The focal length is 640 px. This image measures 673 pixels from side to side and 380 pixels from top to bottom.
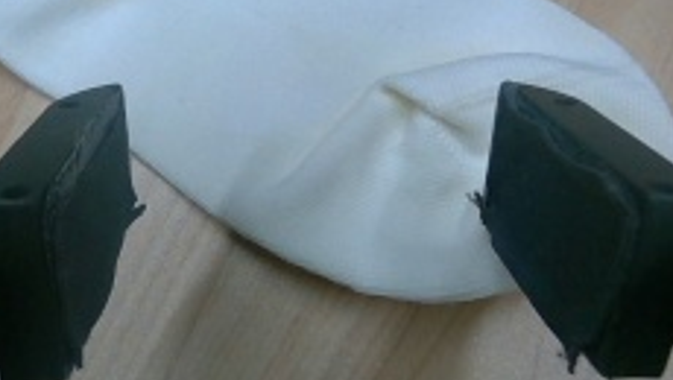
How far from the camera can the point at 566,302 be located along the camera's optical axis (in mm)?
87

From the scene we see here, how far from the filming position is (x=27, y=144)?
8.0 centimetres

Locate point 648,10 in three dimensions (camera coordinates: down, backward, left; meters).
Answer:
(-0.041, -0.148, -0.070)

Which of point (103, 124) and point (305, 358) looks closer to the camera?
point (103, 124)

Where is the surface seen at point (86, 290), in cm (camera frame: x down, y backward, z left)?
(1.3, -8.0, 3.2)

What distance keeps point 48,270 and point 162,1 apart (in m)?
0.095

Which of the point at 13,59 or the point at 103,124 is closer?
the point at 103,124

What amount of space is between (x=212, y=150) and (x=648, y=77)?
0.093 m

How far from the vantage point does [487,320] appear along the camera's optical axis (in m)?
0.120

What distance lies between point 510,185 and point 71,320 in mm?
65

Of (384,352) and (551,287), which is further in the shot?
(384,352)

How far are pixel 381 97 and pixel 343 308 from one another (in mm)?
44

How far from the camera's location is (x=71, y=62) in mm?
139

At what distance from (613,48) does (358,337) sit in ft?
0.274

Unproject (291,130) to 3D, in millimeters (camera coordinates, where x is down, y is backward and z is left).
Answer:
(-13, -133, 10)

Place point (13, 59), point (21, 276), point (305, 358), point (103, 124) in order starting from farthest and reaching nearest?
point (13, 59)
point (305, 358)
point (103, 124)
point (21, 276)

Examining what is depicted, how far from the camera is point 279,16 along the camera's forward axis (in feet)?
0.478

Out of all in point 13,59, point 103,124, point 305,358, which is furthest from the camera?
point 13,59

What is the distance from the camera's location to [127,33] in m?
0.143

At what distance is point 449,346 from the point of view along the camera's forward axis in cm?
11.8

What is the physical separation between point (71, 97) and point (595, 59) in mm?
108

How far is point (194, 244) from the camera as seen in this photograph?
0.124 m

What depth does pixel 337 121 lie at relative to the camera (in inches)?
5.31
